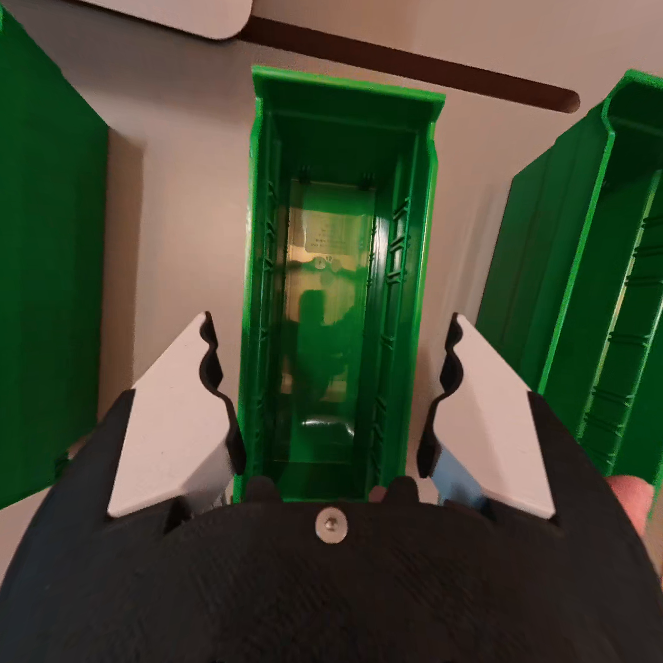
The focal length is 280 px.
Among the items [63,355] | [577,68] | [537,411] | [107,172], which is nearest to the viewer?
[537,411]

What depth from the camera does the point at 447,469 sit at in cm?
6.6

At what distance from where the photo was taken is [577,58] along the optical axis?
0.256 metres

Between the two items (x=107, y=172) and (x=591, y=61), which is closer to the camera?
(x=107, y=172)

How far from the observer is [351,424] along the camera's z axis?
0.867 ft

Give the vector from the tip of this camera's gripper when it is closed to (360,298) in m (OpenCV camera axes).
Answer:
(0.027, -0.016, 0.101)

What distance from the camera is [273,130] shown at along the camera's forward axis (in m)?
0.178

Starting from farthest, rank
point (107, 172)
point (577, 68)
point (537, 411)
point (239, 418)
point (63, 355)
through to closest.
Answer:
point (577, 68)
point (107, 172)
point (63, 355)
point (239, 418)
point (537, 411)

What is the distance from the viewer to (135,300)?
0.814 feet

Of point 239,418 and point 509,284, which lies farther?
point 509,284

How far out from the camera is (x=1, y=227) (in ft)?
0.501

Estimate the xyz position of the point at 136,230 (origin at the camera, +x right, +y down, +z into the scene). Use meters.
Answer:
(-0.170, -0.088, 0.242)

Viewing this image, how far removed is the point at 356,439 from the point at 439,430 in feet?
0.658

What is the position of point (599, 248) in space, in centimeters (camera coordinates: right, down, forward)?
(24.0, -7.5, 25.0)

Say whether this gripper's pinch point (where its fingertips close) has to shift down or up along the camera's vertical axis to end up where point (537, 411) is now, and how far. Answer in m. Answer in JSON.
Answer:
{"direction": "down", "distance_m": 0.036}

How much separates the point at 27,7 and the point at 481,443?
0.423 metres

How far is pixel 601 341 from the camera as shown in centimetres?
23.2

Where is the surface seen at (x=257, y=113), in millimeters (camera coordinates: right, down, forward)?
(-41, -120, 153)

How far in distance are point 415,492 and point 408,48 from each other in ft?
1.122

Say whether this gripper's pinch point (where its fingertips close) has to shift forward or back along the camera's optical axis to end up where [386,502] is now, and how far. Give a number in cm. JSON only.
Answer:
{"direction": "back", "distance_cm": 9.6}

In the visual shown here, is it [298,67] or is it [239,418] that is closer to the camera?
[239,418]

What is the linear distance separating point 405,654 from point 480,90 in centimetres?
36.3

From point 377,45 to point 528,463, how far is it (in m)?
0.332

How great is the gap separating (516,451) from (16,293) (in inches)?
10.08

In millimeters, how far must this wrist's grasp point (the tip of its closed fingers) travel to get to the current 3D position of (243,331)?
51

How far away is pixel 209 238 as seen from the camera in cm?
24.8

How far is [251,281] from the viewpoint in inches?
6.08
